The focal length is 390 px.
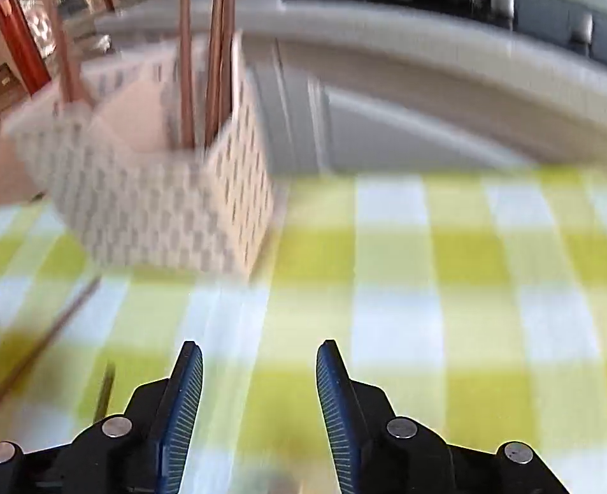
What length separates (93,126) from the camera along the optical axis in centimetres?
18.3

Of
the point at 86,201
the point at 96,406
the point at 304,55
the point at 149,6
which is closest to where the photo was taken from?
the point at 96,406

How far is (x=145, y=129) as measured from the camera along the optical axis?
24.6cm

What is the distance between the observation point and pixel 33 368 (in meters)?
0.235

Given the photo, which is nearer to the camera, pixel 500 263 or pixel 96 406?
pixel 96 406

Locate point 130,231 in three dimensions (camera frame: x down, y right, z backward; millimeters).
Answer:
(-11, -117, -250)

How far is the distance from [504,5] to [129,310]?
0.507 metres

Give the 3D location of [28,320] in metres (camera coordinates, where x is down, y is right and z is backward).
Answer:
(0.061, -0.229, -0.268)

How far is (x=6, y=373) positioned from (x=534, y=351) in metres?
0.378

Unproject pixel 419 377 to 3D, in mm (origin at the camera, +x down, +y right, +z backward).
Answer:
(73, 67, -210)

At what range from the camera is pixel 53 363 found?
238 millimetres

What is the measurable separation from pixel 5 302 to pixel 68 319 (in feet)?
0.313

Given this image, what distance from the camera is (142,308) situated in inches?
10.46

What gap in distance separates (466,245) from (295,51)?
0.419m

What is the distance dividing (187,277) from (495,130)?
1.192ft

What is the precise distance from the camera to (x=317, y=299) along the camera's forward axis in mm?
256

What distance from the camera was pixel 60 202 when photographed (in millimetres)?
240

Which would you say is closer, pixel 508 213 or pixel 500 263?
pixel 500 263

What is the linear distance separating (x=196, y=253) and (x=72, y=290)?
129 millimetres

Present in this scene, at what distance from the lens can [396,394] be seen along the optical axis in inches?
8.06

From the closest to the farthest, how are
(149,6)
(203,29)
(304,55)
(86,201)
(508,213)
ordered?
(86,201) → (508,213) → (304,55) → (203,29) → (149,6)

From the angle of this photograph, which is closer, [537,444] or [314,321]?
[537,444]

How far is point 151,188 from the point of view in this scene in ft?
0.701
